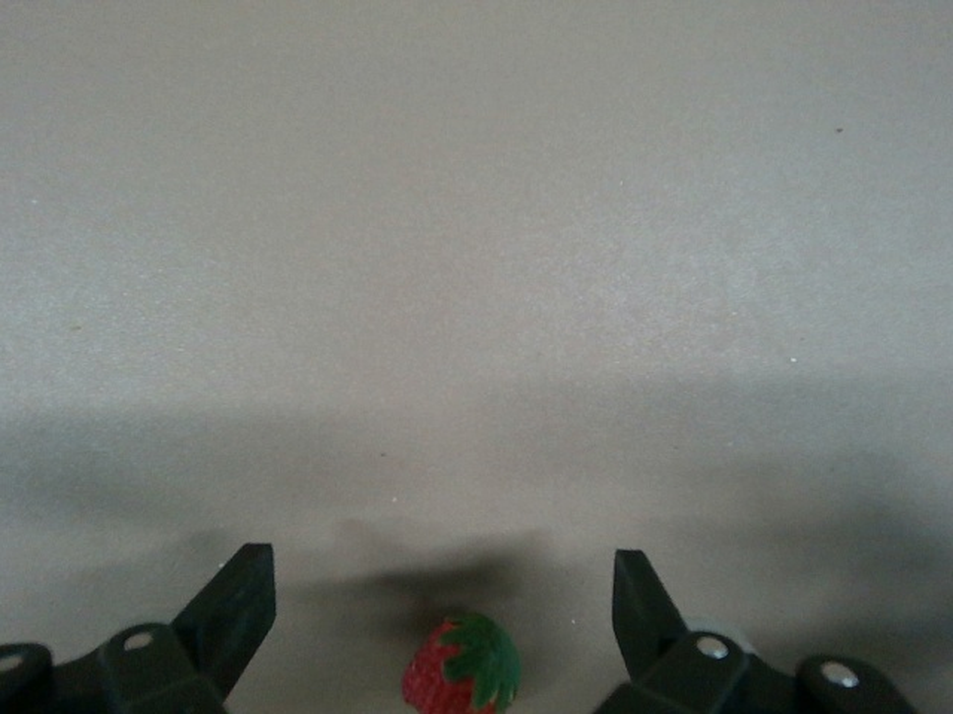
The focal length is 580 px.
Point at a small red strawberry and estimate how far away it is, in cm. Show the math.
Pixel: (465, 670)
Opposite edges: (410, 663), (518, 663)
Span in the image = 518 − 410 = 108 px
Real span ≈ 3.2 cm
Depth = focal length × real span ÷ span in the image = 580 × 3.2 ÷ 108 = 17.2 cm
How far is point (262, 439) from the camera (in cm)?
17.7
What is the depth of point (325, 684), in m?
0.177
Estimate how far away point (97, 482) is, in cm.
17.2
